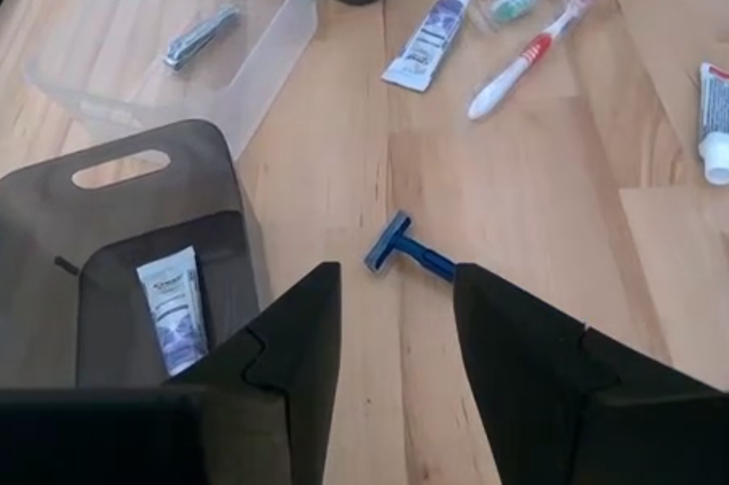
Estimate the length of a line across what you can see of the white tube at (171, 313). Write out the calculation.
Physical span ~ 2.7 cm
Opposite edges: (152, 319), (200, 305)
Span in the image = sqrt((200 - 152)**2 + (319 - 305)**2) = 50 px
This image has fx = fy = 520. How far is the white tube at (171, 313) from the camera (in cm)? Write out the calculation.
Distance from the camera = focal length * physical span / span in the image = 520 * 2.7 / 50 = 28.1 cm
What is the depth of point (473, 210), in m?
0.324
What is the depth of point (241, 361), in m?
0.066
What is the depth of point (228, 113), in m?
0.342
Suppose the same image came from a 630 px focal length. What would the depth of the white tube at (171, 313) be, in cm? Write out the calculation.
Distance from the camera = focal length * physical span / span in the image = 630 * 2.7 / 50 = 34.0 cm
